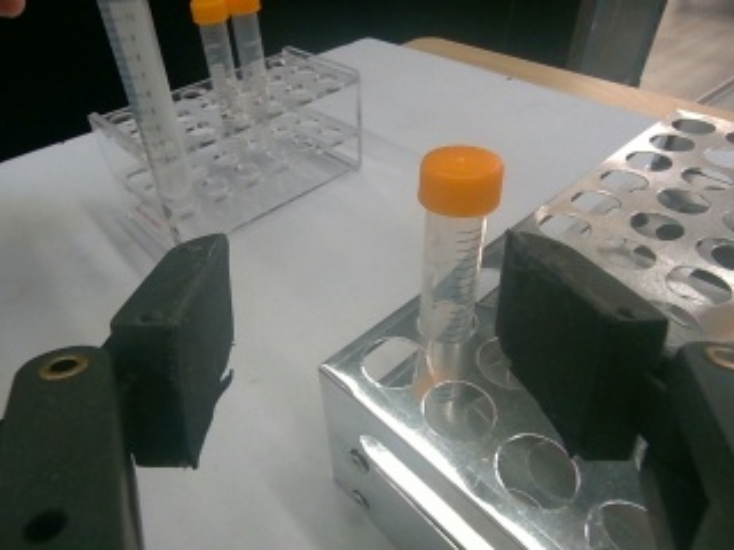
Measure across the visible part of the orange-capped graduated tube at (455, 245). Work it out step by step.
Actual size ≈ 5.8 cm
Edge pixels: (447, 343), (464, 146)
Size in pixels = √((464 - 447)² + (343 - 146)²) = 198 px
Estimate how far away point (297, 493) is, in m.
0.194
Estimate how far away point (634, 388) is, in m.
0.076
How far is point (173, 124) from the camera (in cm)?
19.1
